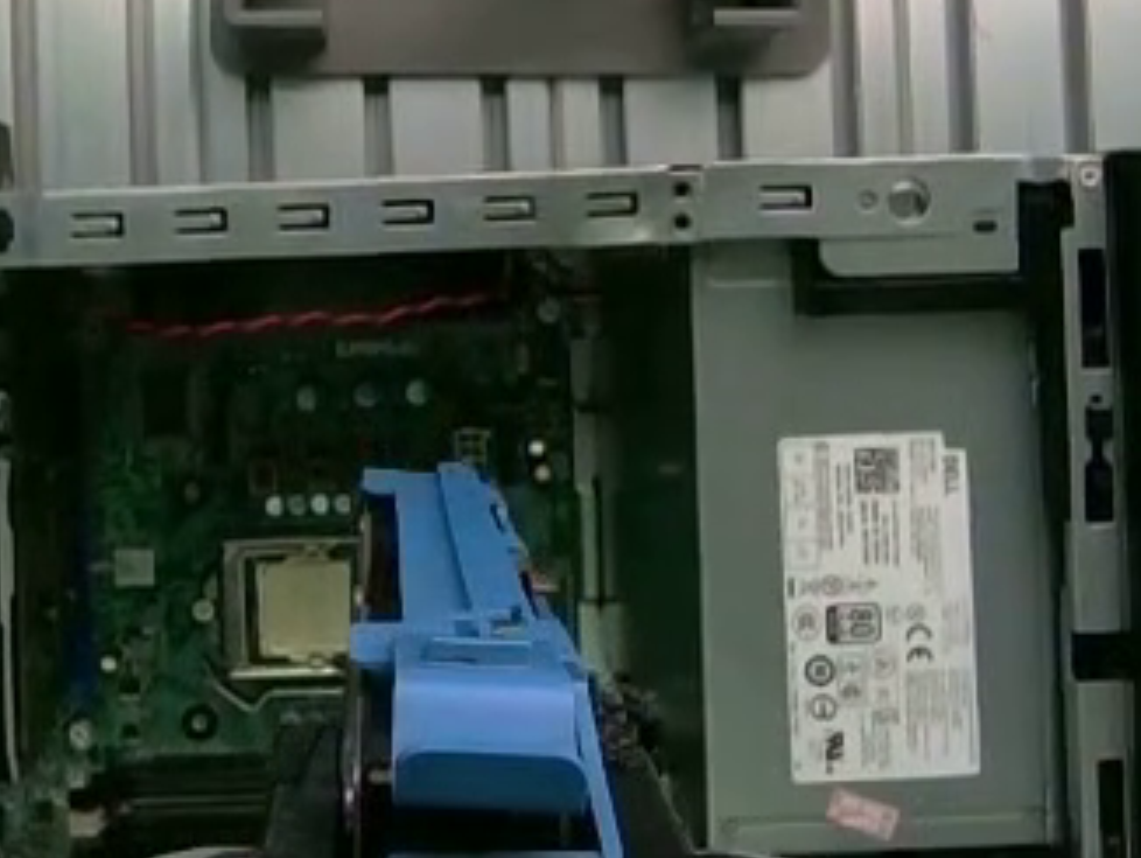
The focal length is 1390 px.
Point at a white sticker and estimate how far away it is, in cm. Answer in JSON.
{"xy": [880, 572], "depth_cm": 31.0}
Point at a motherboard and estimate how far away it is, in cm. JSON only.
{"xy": [92, 481], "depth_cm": 45.0}
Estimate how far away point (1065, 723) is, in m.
0.31
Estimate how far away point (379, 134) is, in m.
0.47
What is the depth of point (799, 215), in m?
0.30
